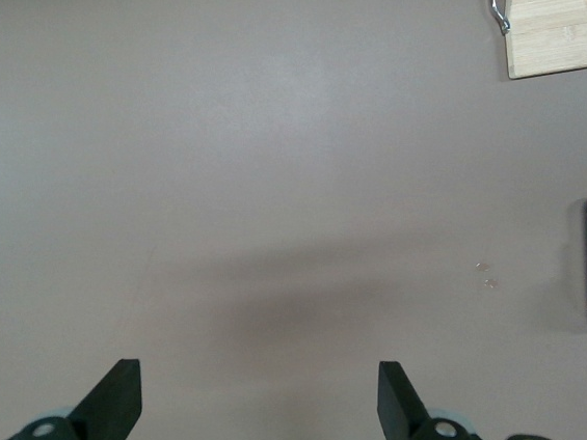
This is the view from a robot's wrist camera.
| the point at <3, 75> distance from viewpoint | 22 inches |
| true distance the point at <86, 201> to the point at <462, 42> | 23 inches |
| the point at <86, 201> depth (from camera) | 23 inches |
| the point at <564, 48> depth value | 21 inches |
